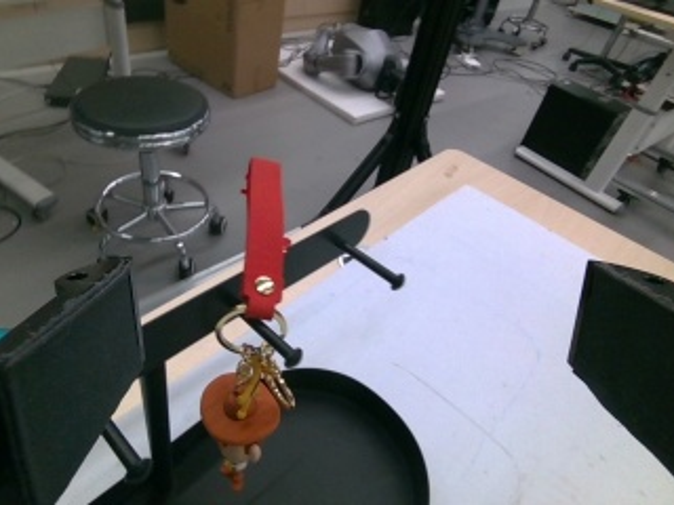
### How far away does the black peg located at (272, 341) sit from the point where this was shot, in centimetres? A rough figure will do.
Close to 18 centimetres.

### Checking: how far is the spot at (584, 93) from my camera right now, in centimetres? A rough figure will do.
196 centimetres from the camera.

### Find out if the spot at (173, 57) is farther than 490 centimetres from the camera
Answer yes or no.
no

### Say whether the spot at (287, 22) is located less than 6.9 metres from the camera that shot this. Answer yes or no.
yes

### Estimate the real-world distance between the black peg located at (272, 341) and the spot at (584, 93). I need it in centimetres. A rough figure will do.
About 218 centimetres, straight-line.

